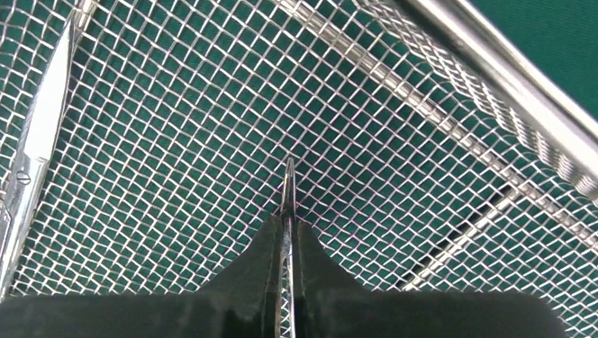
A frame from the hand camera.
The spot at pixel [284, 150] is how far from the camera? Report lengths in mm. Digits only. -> 138
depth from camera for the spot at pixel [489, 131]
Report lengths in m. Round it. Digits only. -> 0.13
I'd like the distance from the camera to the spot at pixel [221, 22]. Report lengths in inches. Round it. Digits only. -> 5
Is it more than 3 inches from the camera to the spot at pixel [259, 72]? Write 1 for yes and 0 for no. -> 1
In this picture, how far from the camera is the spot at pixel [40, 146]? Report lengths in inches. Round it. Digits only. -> 5
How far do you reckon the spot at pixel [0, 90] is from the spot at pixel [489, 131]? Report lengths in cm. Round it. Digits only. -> 17
